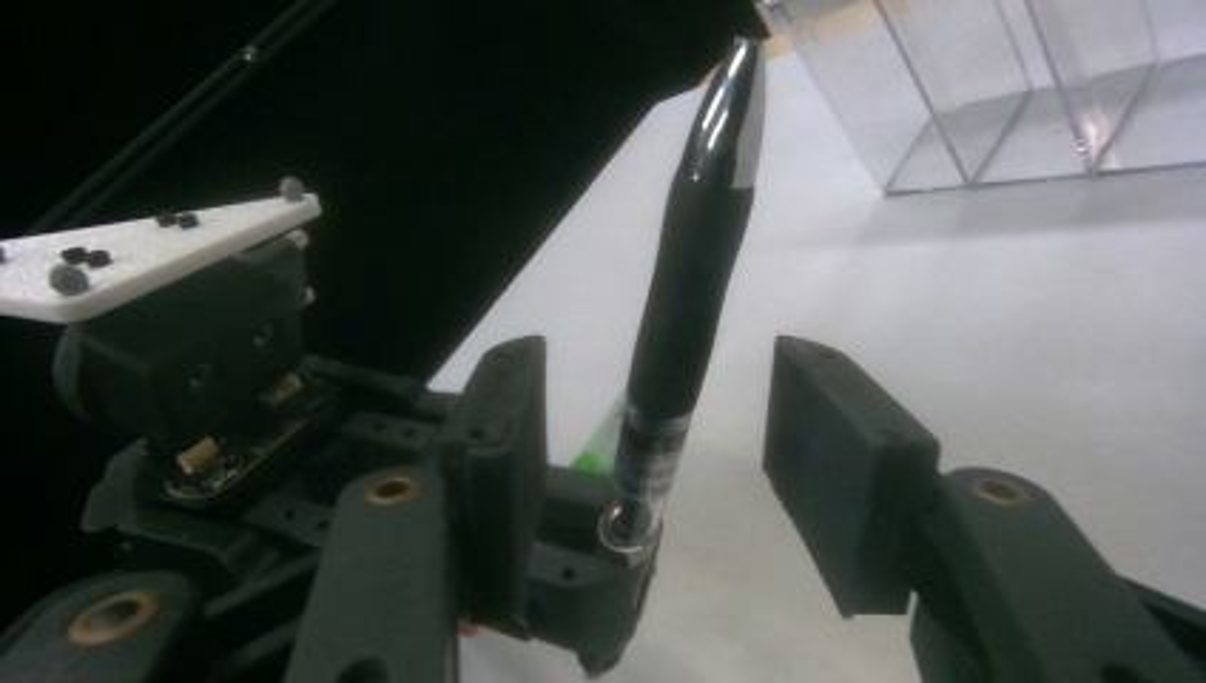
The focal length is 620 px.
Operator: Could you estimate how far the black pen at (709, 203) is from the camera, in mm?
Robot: The camera is 84 millimeters from the black pen at (709, 203).
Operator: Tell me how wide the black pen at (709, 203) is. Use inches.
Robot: Something like 0.4 inches.
